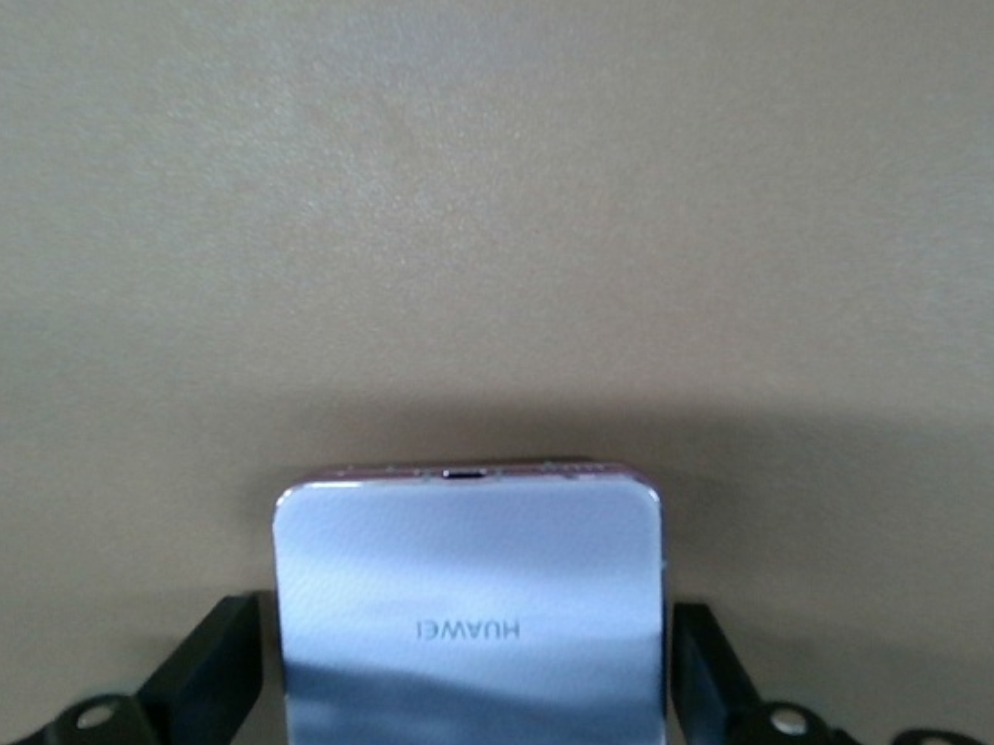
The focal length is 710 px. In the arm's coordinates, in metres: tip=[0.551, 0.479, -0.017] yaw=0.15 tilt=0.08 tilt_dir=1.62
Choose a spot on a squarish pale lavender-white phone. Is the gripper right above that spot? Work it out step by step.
Squarish pale lavender-white phone: at (473, 635)
Going straight down, the gripper lands at: (472, 618)
Gap right in the image ~ 0.003 m
Gap up in the image ~ 0.011 m (measured in the arm's xy plane; from this camera angle, the point appears below the landing spot)
Image right, in the arm's axes = (cos(yaw), sin(yaw)) = (cos(0.15), sin(0.15)) = (0.989, 0.149)
Image up, in the arm's axes = (-sin(yaw), cos(yaw)) = (-0.149, 0.989)
Move = gap right * image right + gap up * image up = 0.003 * (0.989, 0.149) + 0.011 * (-0.149, 0.989) = (0.001, 0.011) m
Target = tip + move = (0.551, 0.479) + (0.001, 0.011) = (0.552, 0.490) m
Length of the move = sqrt(0.001**2 + 0.011**2) = 0.011 m
Lined up (within 0.02 m)? 0.011 < 0.02, so yes
